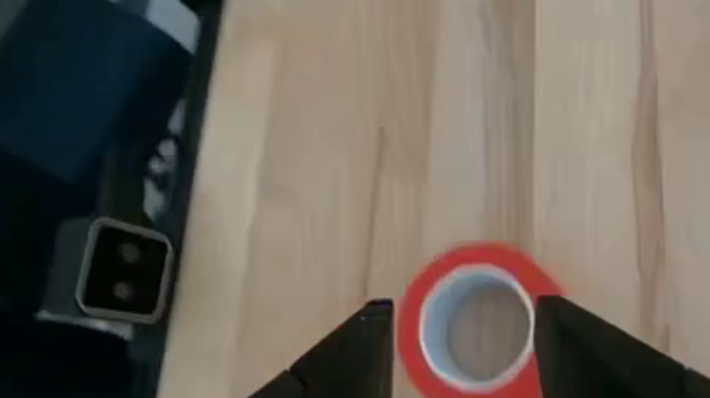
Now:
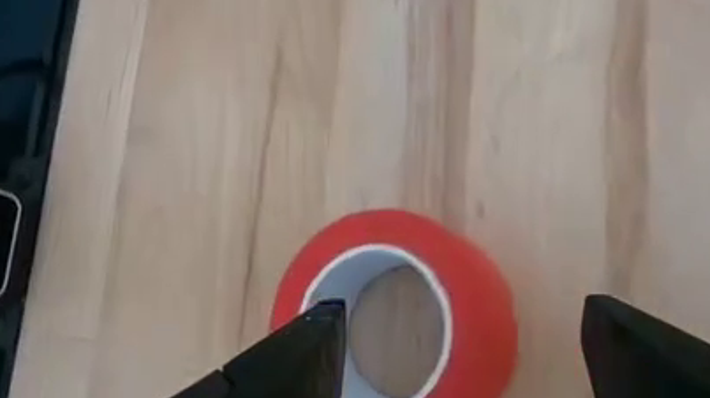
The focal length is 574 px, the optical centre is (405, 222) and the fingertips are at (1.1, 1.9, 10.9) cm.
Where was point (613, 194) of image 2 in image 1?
[641, 235]
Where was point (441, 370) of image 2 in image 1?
[525, 356]
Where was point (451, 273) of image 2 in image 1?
[531, 286]
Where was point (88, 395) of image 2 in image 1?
[227, 395]
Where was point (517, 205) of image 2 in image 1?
[571, 241]
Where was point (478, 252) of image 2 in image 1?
[545, 274]
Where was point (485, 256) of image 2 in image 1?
[549, 276]
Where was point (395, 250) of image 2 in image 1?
[492, 270]
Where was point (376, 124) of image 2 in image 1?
[462, 183]
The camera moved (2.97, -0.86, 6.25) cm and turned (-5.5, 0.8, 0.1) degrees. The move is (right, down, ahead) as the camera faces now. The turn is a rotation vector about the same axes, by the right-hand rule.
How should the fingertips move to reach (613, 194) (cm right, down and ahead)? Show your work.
In image 1: (641, 235)
Lens distortion: small, but the point shifts too little to triangulate reliably
Depth: about 14.5 cm
Right of the camera = (x - centre x) * depth / focal length = (613 - 405) * 14.5 / 574 = 5.3 cm
Down from the camera = (y - centre y) * depth / focal length = (194 - 222) * 14.5 / 574 = -0.7 cm
From the fingertips = (right, down, depth) - fingertips = (5.3, -0.7, 14.5) - (1.1, 1.9, 10.9) = (4.2, -2.6, 3.6) cm
Would closing now pinch that exact spot? no
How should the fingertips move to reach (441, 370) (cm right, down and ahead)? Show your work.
In image 1: (525, 356)
Lens distortion: small
With the camera's turn undone = (525, 356) rotated by (5.5, -0.8, -0.1) degrees = (515, 299)
Disparity in x = 515 - 441 = 74 px
Pixels from centre = 515 - 405 = 110 px
Depth = (focal length * move right - pixels from centre * move ahead) / disparity = (574 * 2.97 - 110 * 6.25) / 74 = (1704.78 - 687.5) / 74 = 1017.28 / 74 = 13.7 cm
Right of the camera = (x - centre x) * depth / focal length = (441 - 405) * 13.7 / 574 = 0.9 cm
Down from the camera = (y - centre y) * depth / focal length = (370 - 222) * 13.7 / 574 = 3.5 cm
From the fingertips = (right, down, depth) - fingertips = (0.9, 3.5, 13.7) - (1.1, 1.9, 10.9) = (-0.2, 1.6, 2.8) cm
Would closing now pinch that exact spot? no
